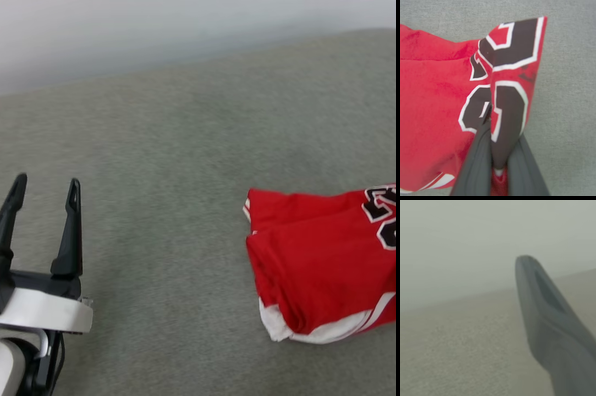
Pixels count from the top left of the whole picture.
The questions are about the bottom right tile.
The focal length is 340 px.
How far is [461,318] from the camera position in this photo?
0.416 meters

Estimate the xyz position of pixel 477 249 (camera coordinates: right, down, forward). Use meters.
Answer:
(-0.040, -0.093, 0.631)

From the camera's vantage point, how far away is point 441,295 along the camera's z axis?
2.091ft

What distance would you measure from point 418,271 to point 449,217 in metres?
0.113

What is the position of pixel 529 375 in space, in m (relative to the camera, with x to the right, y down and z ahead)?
(0.028, 0.071, 0.332)

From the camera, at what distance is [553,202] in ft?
2.202

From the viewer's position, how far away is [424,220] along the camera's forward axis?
0.551 metres

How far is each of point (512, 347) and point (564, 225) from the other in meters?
0.422

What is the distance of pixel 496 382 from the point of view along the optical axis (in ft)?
1.050

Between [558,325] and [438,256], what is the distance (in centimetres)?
53.7

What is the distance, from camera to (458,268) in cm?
63.0

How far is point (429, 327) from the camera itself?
15.64 inches

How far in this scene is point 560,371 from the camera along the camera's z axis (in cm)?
7.8

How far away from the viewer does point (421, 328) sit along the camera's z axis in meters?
0.394

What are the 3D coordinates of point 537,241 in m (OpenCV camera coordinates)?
(0.081, -0.119, 0.696)
